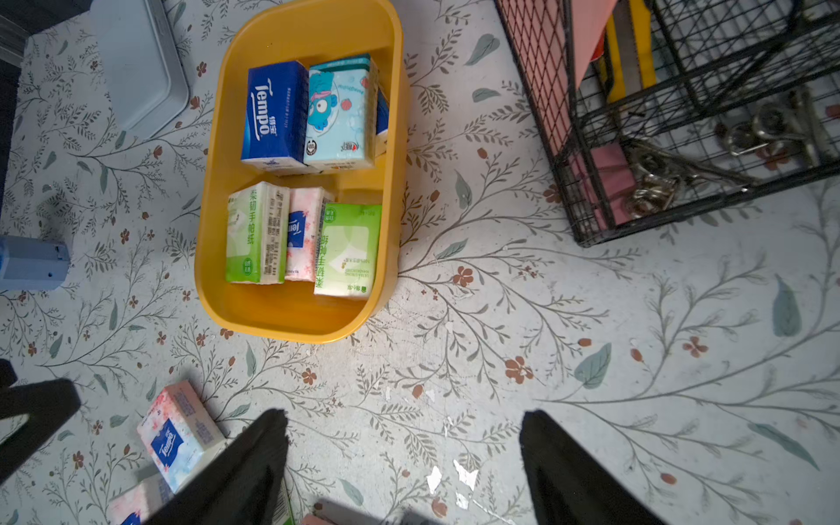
The remaining forward travel before the fingers are even with the green packet at (x=345, y=268) is 0.141 m.
Laterally, the green packet at (x=345, y=268) lies away from the gripper tips by 0.050 m to the left.
